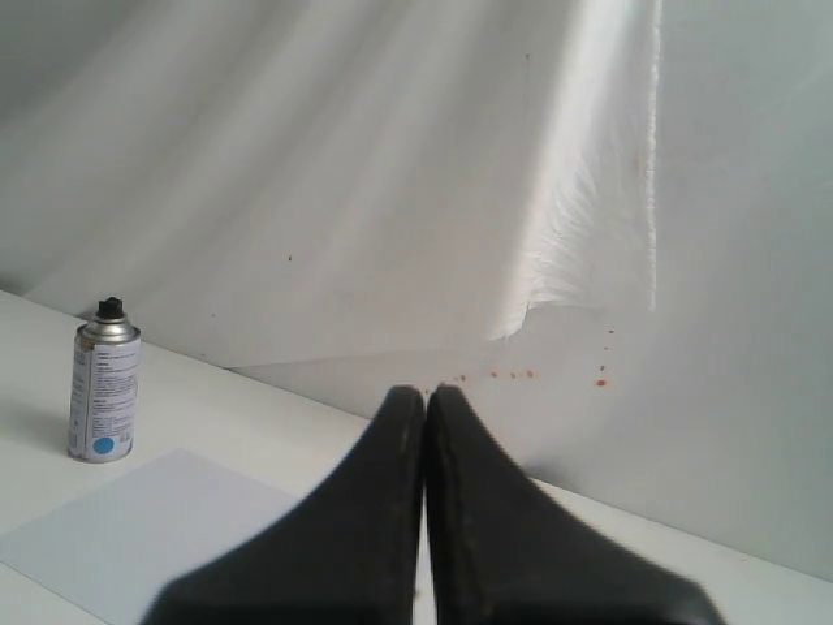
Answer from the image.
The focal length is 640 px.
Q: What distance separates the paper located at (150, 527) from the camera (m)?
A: 0.574 metres.
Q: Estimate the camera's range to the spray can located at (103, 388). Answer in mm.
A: 636 millimetres.
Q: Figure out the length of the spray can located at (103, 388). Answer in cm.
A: 16.9 centimetres.
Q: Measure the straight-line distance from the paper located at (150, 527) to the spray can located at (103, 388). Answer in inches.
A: 5.8 inches.
